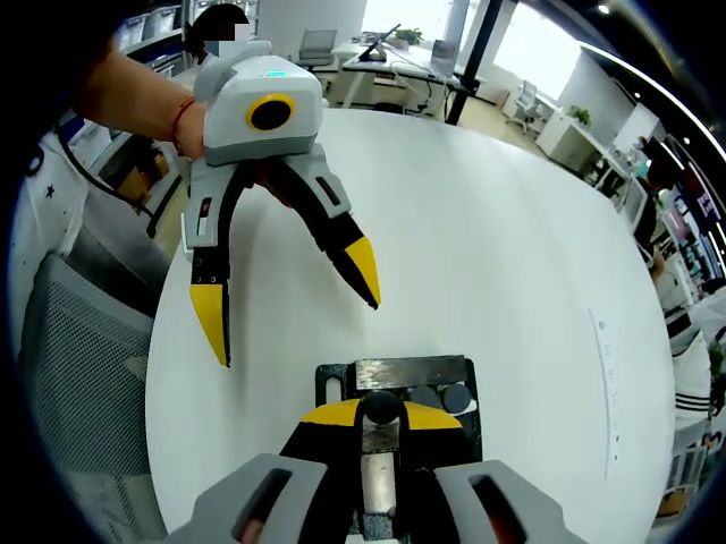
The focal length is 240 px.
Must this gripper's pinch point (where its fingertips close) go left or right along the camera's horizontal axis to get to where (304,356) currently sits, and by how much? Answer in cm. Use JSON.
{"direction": "left", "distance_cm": 6.2}

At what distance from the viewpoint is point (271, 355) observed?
0.611 feet

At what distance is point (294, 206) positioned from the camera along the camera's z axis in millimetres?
170

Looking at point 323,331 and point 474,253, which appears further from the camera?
point 474,253

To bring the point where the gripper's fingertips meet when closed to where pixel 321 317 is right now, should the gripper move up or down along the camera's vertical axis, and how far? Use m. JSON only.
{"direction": "up", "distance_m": 0.035}

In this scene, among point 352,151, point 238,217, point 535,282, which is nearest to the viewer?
point 238,217

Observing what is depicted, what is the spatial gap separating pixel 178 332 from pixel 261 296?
0.099 m

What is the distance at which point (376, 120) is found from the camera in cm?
40.1

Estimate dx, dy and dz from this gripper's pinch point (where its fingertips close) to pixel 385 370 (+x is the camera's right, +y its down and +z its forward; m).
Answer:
(0.003, -0.007, 0.027)

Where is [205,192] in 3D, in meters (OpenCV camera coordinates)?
(-0.107, -0.061, 0.117)

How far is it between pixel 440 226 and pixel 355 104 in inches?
100.50

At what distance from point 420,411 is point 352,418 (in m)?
0.031

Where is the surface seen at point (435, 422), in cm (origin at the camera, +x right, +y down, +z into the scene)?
(2.4, 5.3, 8.3)

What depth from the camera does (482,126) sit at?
7.588 ft

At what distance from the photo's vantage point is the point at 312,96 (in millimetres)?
102

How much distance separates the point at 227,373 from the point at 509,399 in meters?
0.267

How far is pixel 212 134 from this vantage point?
0.091 metres

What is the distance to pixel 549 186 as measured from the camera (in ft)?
1.370

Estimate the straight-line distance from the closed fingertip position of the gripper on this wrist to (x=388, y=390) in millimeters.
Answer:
20

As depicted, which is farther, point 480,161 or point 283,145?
point 480,161

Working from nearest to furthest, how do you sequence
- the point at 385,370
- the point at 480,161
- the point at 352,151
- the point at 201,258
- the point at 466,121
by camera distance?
the point at 201,258 < the point at 385,370 < the point at 352,151 < the point at 480,161 < the point at 466,121

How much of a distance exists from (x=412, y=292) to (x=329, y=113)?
420mm

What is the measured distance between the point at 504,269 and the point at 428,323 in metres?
0.133

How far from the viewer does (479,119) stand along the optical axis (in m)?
2.442

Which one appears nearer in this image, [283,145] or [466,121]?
[283,145]

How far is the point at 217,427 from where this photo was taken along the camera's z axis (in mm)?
147

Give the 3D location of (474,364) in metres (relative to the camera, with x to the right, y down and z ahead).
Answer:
(0.096, 0.074, 0.209)
